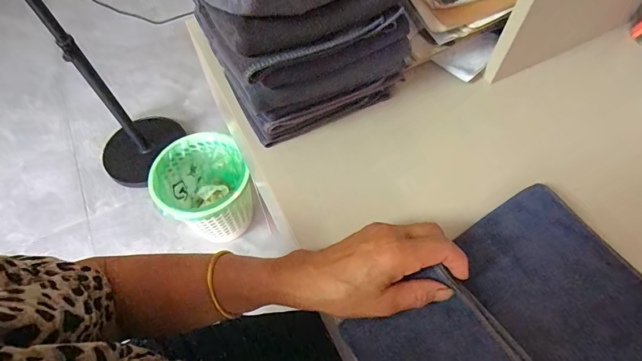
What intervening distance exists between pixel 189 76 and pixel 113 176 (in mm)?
487

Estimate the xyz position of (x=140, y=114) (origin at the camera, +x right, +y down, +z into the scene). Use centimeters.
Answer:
(-78.8, -29.0, 156.1)

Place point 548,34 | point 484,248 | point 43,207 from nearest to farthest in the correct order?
point 484,248, point 548,34, point 43,207

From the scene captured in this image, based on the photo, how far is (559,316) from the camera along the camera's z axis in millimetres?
300

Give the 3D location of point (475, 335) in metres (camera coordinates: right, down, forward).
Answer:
(0.122, 0.123, 0.283)

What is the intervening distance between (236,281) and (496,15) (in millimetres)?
387

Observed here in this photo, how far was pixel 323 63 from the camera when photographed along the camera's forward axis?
1.086 feet

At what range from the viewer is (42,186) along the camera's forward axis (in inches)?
53.63

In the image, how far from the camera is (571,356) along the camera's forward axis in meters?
0.28

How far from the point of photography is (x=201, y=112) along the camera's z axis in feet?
4.76

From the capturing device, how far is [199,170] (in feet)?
3.69

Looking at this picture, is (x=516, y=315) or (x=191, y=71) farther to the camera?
(x=191, y=71)

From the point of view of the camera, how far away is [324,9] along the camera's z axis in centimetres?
29.4

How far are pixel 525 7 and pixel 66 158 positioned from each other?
1584mm

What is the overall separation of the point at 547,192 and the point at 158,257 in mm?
378

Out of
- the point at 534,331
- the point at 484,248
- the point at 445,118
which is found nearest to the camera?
the point at 534,331

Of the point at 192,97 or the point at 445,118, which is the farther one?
the point at 192,97

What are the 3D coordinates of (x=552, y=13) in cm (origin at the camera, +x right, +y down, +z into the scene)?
(24.5, -17.7, 37.9)

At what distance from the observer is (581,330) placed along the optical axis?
29.2cm

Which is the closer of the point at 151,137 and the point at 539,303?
the point at 539,303

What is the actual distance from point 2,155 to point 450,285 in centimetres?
176.2

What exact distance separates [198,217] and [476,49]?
0.76 meters

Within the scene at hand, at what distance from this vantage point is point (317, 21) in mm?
296
